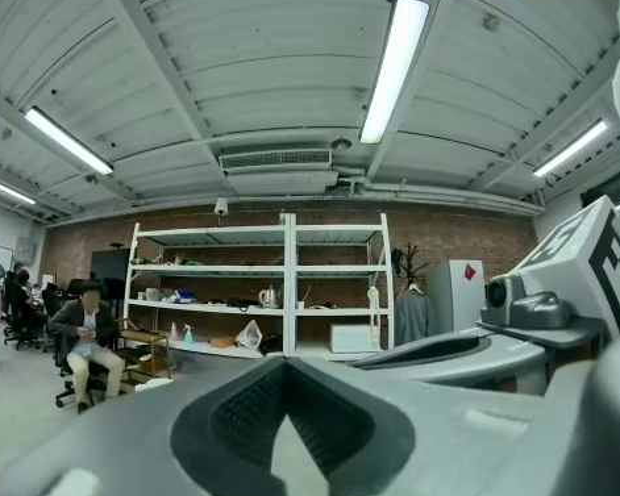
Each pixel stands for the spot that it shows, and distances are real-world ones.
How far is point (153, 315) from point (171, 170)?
2105 millimetres

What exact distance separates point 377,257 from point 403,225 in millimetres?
641

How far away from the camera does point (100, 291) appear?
5.953ft

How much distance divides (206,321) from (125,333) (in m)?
1.008

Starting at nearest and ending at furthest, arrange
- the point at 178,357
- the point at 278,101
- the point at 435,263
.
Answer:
1. the point at 278,101
2. the point at 178,357
3. the point at 435,263

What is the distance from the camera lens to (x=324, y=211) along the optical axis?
270.3 centimetres

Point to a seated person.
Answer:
[92,333]

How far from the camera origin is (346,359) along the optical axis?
5.387 feet

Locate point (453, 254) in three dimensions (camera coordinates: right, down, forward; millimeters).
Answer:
(2090, 76, 2616)

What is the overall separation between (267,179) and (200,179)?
1211mm

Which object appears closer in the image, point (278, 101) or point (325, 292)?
point (278, 101)

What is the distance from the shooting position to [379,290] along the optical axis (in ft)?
7.867

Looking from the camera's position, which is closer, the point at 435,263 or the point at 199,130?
the point at 199,130

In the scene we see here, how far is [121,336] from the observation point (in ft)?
4.232

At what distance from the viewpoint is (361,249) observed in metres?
2.558

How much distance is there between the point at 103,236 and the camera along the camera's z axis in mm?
2504

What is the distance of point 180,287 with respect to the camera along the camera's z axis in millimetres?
2335

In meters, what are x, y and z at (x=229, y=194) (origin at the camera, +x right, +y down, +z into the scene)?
(-1.137, -0.790, 2.655)

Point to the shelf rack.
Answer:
(254, 303)
